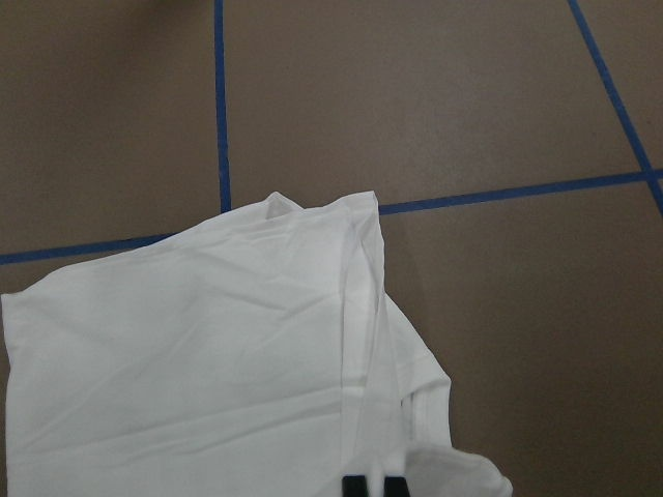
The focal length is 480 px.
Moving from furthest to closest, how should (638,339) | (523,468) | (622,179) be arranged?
1. (622,179)
2. (638,339)
3. (523,468)

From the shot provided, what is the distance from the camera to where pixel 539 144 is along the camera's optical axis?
45.6cm

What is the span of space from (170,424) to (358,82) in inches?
14.56

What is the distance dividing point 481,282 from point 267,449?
217mm

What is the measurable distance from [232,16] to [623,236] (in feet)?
1.545

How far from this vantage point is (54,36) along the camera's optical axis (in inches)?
22.04

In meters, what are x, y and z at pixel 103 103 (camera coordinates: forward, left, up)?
(0.513, 0.246, 0.155)

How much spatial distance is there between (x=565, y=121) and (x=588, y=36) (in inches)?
4.73

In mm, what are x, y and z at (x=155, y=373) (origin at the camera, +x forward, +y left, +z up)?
(382, 141, -101)

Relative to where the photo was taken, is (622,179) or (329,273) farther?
(622,179)

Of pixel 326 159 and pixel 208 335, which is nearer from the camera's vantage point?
pixel 208 335

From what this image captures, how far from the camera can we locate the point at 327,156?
466 mm

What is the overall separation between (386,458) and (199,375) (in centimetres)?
25.0

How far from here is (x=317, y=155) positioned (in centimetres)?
46.8

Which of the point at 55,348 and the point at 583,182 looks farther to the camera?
the point at 583,182

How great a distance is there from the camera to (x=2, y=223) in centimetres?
45.8

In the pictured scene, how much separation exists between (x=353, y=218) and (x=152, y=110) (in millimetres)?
252

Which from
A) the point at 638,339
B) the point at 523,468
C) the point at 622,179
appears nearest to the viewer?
the point at 523,468

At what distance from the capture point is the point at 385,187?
1.468ft

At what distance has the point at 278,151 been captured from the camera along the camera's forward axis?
473 mm

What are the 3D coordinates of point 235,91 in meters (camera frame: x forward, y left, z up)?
(0.508, 0.103, 0.165)

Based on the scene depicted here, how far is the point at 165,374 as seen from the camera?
1.252 ft

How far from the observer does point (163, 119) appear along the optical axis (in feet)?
1.635
